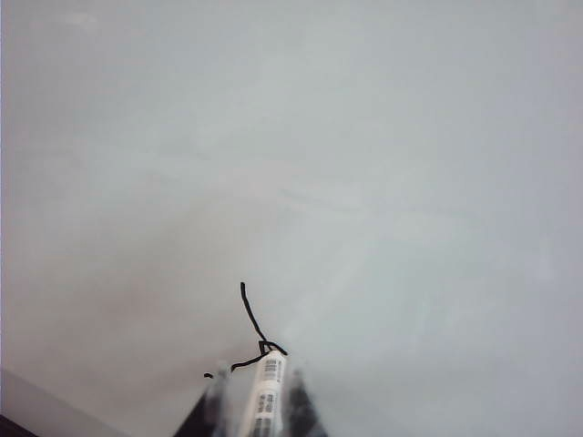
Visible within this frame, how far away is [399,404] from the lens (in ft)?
0.661
